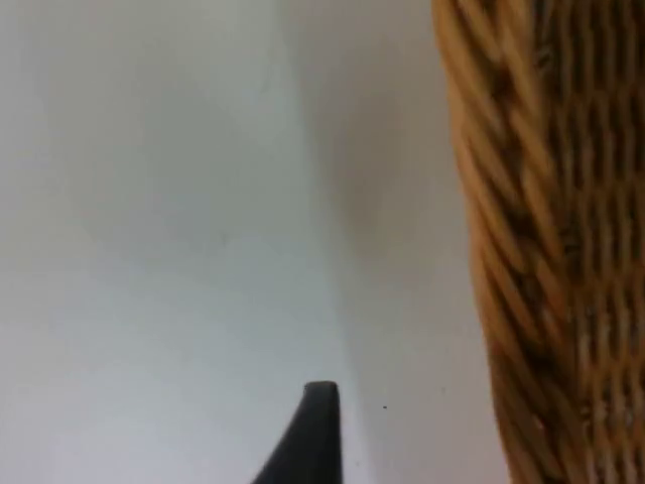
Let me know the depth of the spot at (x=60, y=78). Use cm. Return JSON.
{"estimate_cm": 16.7}
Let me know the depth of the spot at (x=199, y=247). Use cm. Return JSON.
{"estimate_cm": 17.5}
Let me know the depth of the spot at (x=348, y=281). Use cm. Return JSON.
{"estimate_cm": 17.9}
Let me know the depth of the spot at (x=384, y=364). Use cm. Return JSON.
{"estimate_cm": 18.3}
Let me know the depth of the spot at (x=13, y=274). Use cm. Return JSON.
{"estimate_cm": 17.4}
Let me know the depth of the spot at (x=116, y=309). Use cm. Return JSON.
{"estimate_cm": 17.7}
